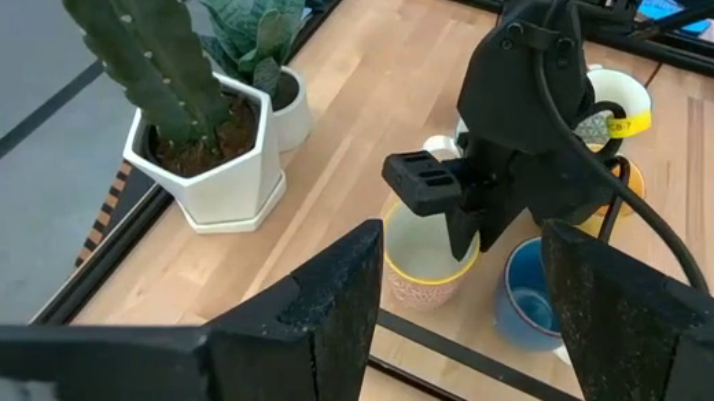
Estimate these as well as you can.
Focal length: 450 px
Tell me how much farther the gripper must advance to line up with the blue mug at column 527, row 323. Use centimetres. Approx. 18.9 centimetres.
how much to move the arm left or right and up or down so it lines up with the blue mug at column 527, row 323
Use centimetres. Right 7.5 centimetres; down 18.7 centimetres.
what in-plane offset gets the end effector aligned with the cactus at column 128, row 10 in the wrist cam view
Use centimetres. Left 20.0 centimetres; up 4.9 centimetres.
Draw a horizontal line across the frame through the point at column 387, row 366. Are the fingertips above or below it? Above.
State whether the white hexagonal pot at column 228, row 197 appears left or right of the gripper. Left.
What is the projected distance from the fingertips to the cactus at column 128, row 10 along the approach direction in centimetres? Approx. 20.4 centimetres.
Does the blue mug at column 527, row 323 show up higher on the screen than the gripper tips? No.
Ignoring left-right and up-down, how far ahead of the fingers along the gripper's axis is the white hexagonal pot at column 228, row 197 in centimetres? Approx. 33.0 centimetres.
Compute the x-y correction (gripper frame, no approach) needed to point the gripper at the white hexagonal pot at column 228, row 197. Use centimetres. Left 21.4 centimetres; down 14.3 centimetres.
